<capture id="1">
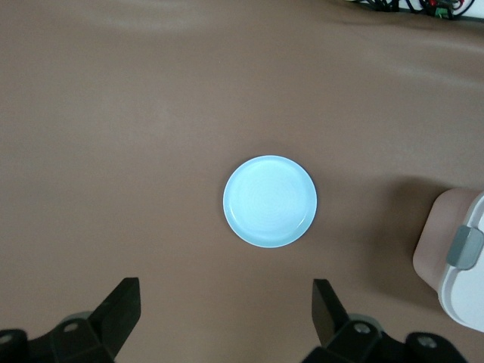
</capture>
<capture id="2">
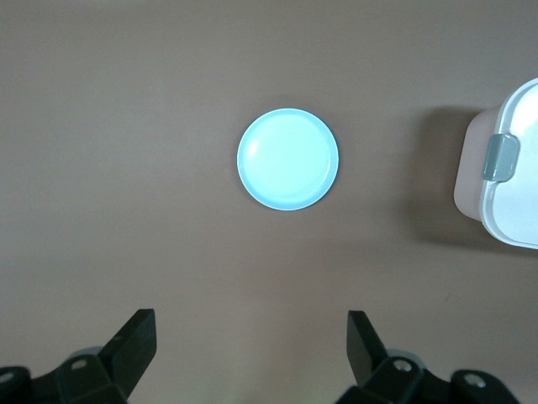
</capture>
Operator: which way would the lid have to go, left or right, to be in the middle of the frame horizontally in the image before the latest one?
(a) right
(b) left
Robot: b
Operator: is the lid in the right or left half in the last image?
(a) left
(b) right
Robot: b
